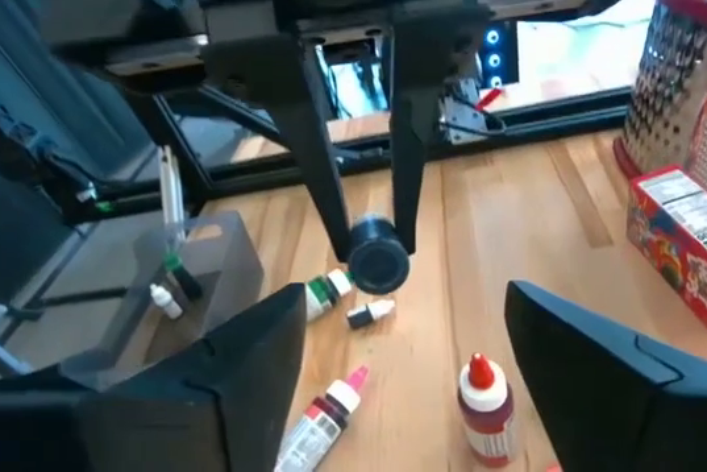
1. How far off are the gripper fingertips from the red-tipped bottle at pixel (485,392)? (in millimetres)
roughly 166 mm
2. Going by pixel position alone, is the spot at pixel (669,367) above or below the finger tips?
below
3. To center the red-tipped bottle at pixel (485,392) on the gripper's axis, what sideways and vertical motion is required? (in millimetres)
right by 53 mm and down by 119 mm
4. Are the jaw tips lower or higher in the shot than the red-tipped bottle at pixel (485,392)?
higher
